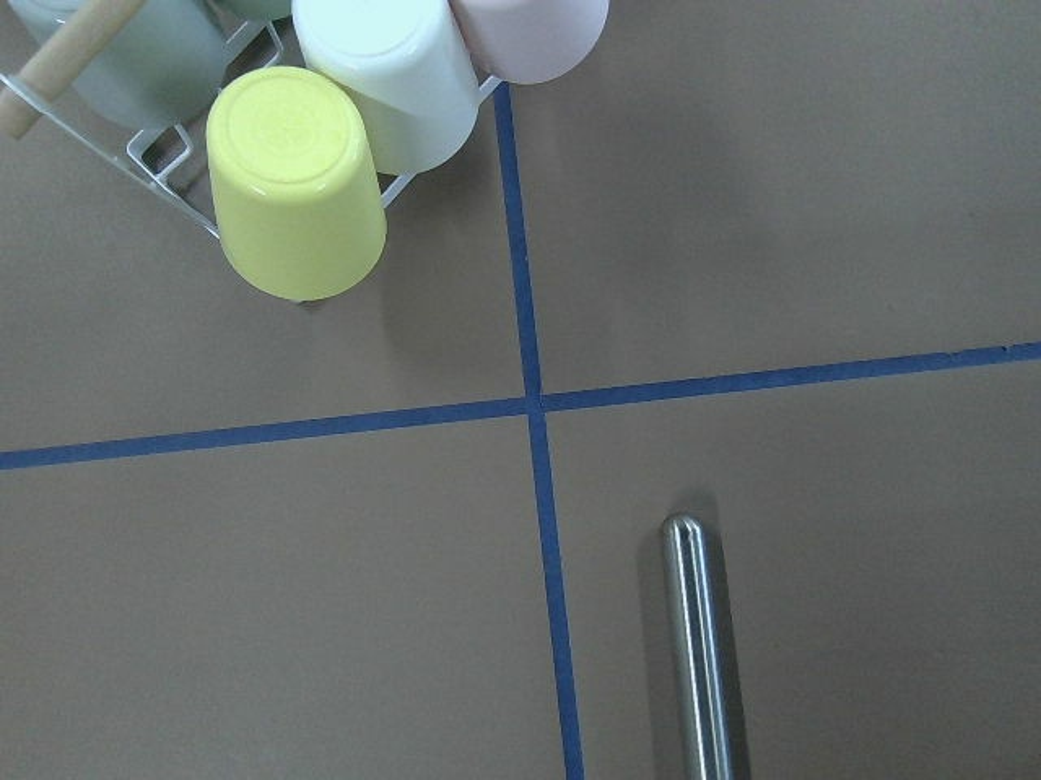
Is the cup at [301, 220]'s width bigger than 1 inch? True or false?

True.

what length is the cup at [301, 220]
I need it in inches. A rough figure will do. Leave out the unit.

4

